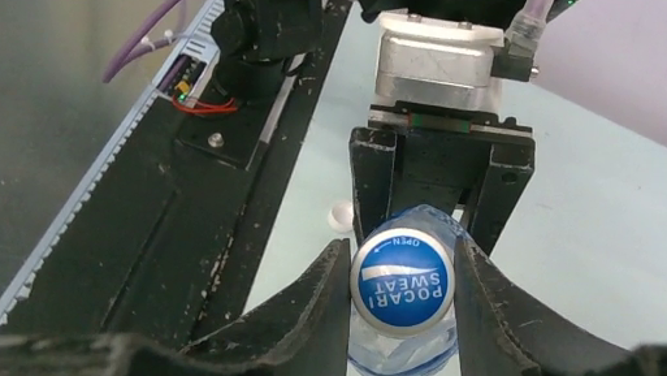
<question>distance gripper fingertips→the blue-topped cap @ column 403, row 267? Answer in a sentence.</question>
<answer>The blue-topped cap @ column 403, row 267 sits 3.2 cm from the gripper's fingertips.</answer>
